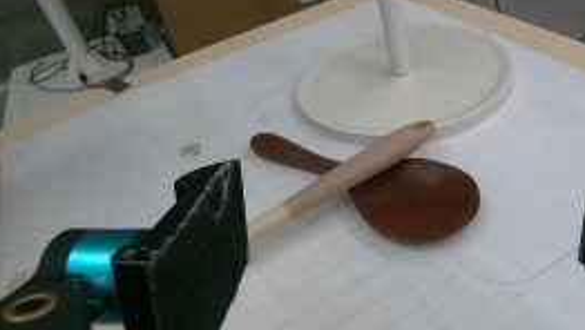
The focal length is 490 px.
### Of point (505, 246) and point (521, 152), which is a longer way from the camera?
point (521, 152)

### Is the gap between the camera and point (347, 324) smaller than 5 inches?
No.

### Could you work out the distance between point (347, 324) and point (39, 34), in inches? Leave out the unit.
113.0

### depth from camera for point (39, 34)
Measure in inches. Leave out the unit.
106.7

